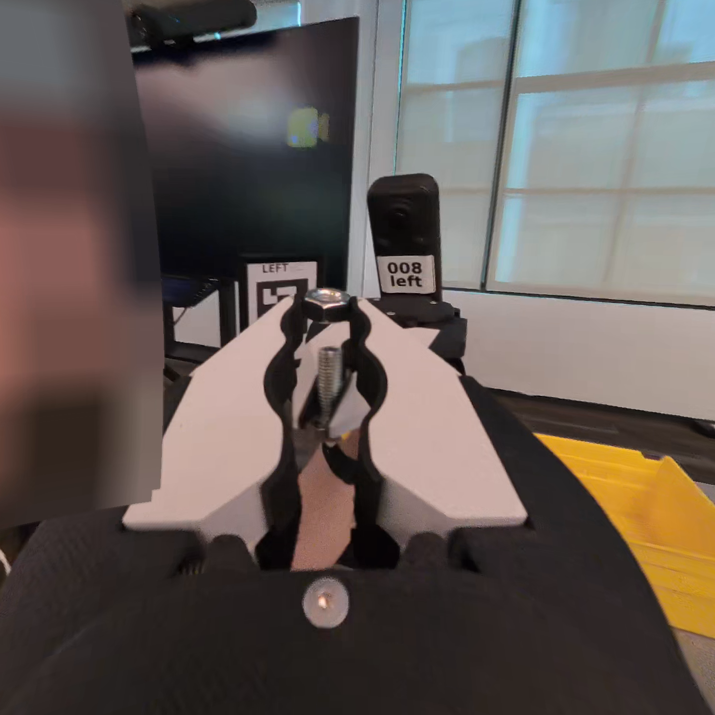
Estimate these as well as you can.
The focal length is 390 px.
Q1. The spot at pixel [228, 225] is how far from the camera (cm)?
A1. 162.9

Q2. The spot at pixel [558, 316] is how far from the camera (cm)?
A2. 276.7

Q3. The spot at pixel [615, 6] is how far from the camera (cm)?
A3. 225.7

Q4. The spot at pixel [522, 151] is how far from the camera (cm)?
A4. 259.1

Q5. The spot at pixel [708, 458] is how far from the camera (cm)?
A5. 234.1

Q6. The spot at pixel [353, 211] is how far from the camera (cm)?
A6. 266.0

